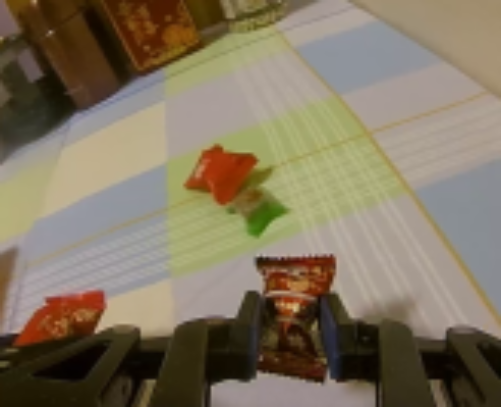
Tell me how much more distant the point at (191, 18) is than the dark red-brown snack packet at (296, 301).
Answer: 42.2 cm
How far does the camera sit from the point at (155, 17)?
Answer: 55.0 cm
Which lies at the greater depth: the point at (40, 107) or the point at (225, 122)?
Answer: the point at (40, 107)
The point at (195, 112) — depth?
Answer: 45.8 cm
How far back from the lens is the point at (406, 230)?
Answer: 24.5 cm
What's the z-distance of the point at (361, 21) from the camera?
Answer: 48.7 cm
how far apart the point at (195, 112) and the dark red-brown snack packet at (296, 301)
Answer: 35.2 cm
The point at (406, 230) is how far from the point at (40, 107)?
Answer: 57.4 cm
